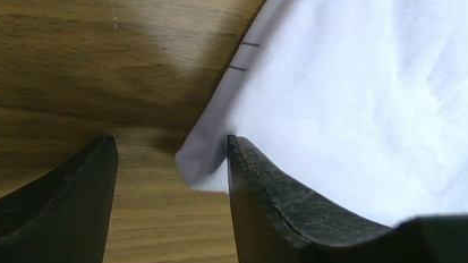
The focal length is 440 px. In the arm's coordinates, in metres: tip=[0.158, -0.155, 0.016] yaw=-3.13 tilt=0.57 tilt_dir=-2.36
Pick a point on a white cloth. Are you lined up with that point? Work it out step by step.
White cloth: at (386, 73)
Spot straight below the gripper: (159, 129)
Offset right in the picture ≈ 0.091 m
Offset up in the picture ≈ 0.009 m
Picture right, in the arm's axes = (cos(yaw), sin(yaw)) = (cos(-3.13), sin(-3.13)) = (-1.000, -0.012)
Picture up, in the arm's axes = (-sin(yaw), cos(yaw)) = (0.012, -1.000)
Move = offset right * picture right + offset up * picture up = 0.091 * (-1.000, -0.012) + 0.009 * (0.012, -1.000) = (-0.091, -0.010) m
New position = tip + move = (0.158, -0.155) + (-0.091, -0.010) = (0.067, -0.165) m
Length of the move = sqrt((-0.091)^2 + (-0.010)^2) = 0.092 m
Lined up (within 0.02 m)? 0.092 >= 0.02, so no
